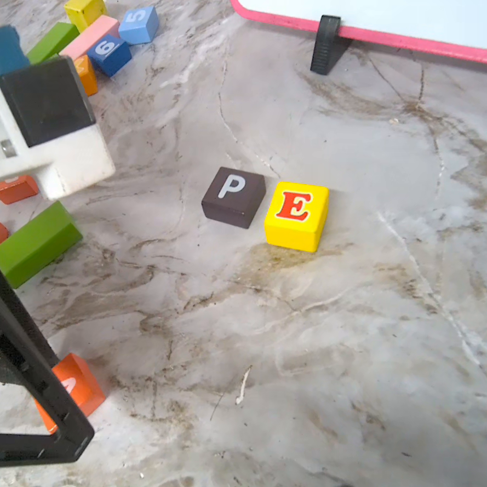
**From the camera's view, would pushing the yellow cube at x=295, y=218 on its right side make it slide toward the blue cube at x=138, y=26?**
yes

**Should a gripper that must stay clear of the yellow cube at x=295, y=218 avoid moving right from the blue cube at x=138, y=26, as seen by the camera?**
yes

**Reading the image from its top edge downward, does the blue cube at x=138, y=26 come after the block at x=233, y=197?**
no

**Would it be accurate to say the block at x=233, y=197 is farther from the camera than the blue cube at x=138, y=26?**
no

**If pixel size alone were used to judge real size, would that method underestimate or overestimate the yellow cube at x=295, y=218 relative to the blue cube at x=138, y=26?**
overestimate

